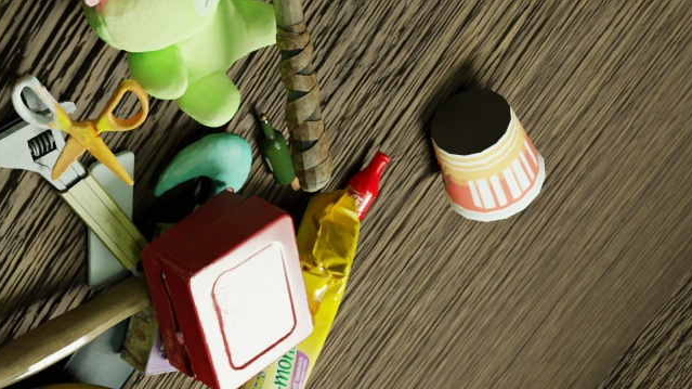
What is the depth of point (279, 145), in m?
0.962
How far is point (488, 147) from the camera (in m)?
1.131
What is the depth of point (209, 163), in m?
0.905
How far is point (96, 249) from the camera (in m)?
0.883
